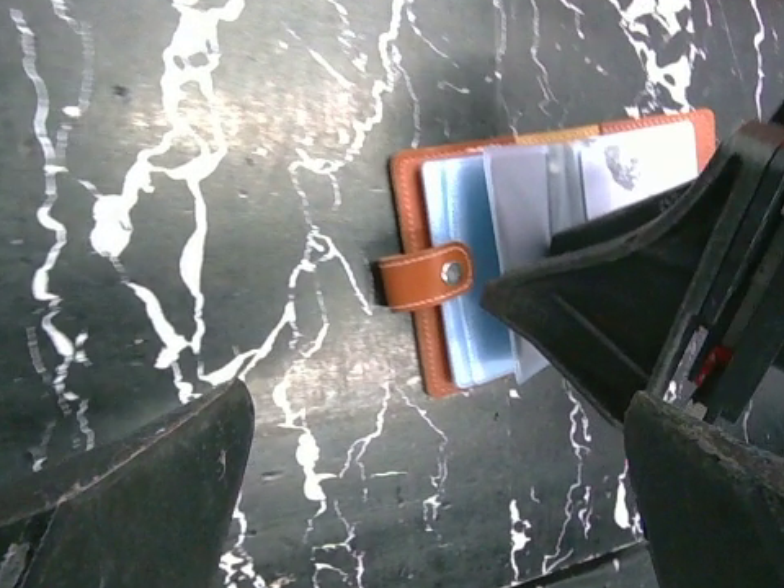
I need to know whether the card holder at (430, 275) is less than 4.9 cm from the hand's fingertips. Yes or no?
no
